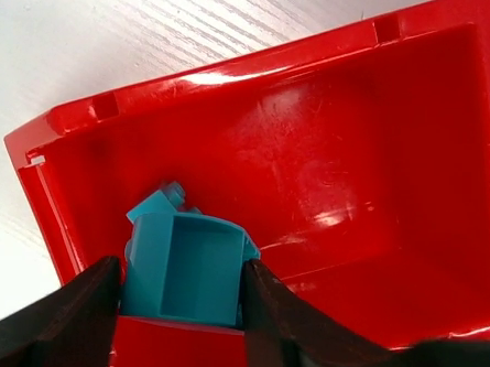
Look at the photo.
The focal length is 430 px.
### Sideways distance, fingertips to the red tray at (376, 150)? Use millimeters.
94mm to the right.

### please estimate depth for the red tray at (376, 150)
Use millimeters.
About 210mm.

